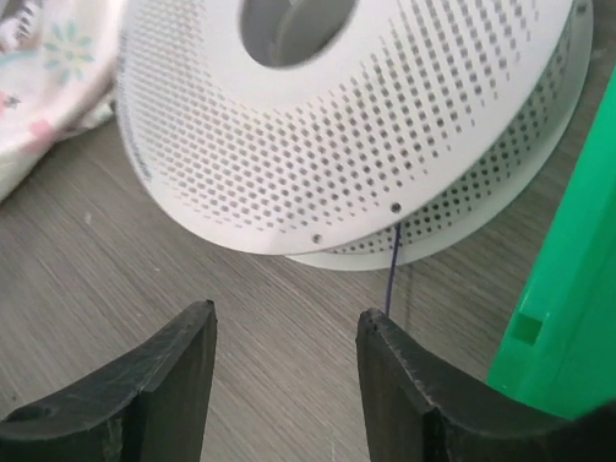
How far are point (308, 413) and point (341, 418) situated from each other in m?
0.02

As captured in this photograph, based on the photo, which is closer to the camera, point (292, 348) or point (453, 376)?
point (453, 376)

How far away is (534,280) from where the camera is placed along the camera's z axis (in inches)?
5.48

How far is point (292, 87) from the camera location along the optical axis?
20.2 centimetres

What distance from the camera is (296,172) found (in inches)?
7.65

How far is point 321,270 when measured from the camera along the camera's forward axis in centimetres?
25.8

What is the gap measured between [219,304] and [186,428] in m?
0.18

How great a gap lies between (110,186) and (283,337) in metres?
0.16

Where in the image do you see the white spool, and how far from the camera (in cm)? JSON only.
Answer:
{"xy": [358, 114], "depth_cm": 18.6}

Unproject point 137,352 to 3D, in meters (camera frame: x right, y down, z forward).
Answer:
(-0.034, 0.024, 0.105)

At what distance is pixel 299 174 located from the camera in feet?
0.64

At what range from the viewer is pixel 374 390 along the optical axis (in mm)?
118

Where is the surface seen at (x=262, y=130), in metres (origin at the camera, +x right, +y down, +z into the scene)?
(-0.017, -0.038, 0.205)

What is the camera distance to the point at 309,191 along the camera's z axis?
191mm

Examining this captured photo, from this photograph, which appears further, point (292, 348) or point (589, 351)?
point (292, 348)

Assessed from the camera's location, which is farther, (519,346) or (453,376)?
(519,346)

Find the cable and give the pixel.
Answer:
(393, 261)

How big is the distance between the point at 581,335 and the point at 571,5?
0.375 feet

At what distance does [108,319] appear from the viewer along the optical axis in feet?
1.07
